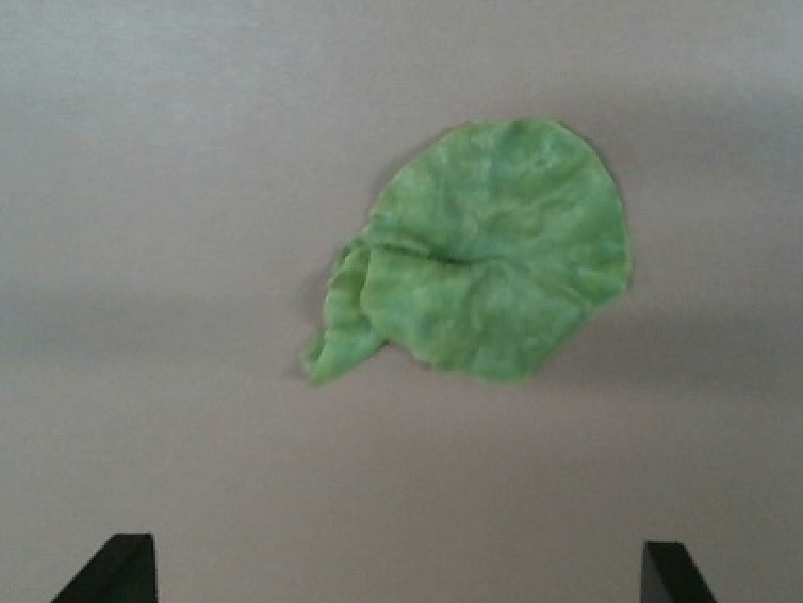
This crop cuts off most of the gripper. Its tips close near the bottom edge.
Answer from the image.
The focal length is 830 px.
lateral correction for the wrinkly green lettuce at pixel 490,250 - Right.
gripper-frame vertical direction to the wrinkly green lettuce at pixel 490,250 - Up.
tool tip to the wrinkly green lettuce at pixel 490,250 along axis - 0.184 meters.
